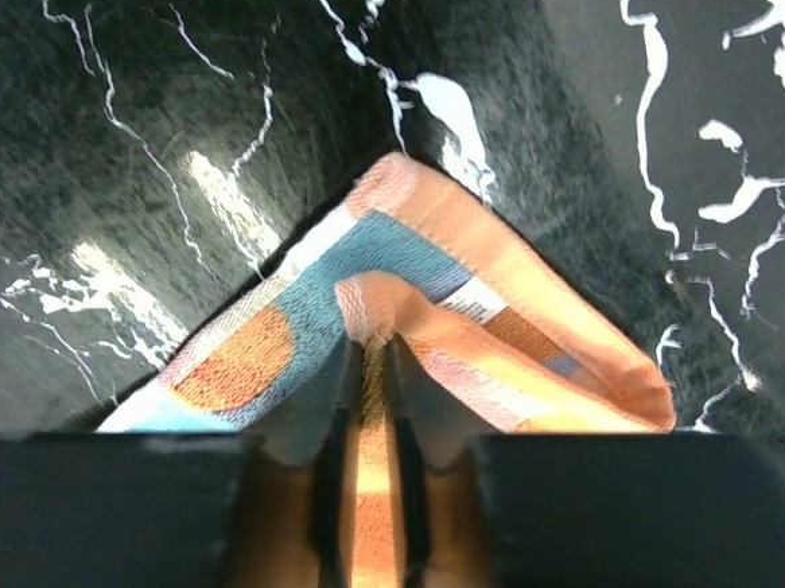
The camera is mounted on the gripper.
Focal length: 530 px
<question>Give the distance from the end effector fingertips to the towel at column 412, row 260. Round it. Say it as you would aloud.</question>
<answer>One inch.</answer>
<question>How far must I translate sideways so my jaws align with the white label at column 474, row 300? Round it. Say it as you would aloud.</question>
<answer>One inch right.</answer>
